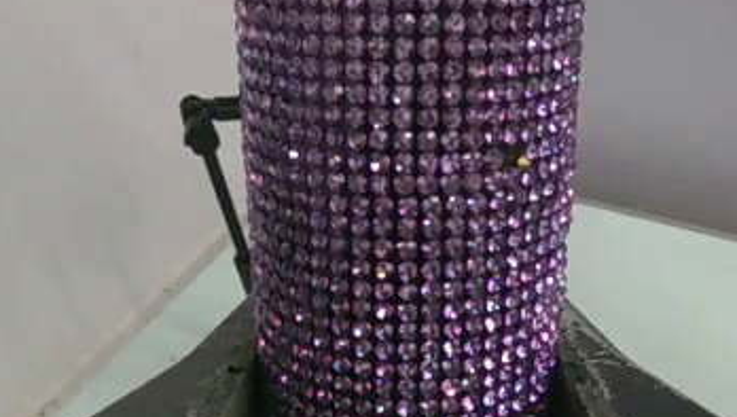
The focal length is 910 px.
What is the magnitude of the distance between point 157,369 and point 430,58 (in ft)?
2.705

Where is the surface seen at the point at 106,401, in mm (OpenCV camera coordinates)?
(-238, 176, 851)

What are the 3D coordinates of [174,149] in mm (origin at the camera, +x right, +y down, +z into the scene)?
(-195, -60, 938)

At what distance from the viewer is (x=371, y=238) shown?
0.094 m

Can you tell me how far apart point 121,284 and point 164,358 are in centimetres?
9.1

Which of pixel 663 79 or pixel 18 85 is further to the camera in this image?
pixel 663 79

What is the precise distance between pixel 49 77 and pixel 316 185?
0.760 m

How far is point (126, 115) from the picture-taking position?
87.6 centimetres

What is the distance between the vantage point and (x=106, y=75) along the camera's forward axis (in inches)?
33.36

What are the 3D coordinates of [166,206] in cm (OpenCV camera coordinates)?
(-20.4, -0.2, 94.3)

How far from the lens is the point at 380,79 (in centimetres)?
8.9

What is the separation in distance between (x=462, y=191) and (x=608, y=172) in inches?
35.69

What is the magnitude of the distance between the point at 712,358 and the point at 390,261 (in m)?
0.721

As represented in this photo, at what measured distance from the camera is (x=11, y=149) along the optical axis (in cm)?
78.2

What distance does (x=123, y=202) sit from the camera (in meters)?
0.896

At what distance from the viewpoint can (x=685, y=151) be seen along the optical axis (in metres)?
0.891

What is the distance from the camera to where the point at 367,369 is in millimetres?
98

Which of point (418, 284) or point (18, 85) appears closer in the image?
point (418, 284)

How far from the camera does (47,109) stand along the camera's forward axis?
0.804 meters

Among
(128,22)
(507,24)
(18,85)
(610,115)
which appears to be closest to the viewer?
(507,24)

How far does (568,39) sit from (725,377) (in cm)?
70.5

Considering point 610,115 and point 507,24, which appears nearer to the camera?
point 507,24

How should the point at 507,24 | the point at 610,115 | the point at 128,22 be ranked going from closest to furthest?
the point at 507,24, the point at 128,22, the point at 610,115
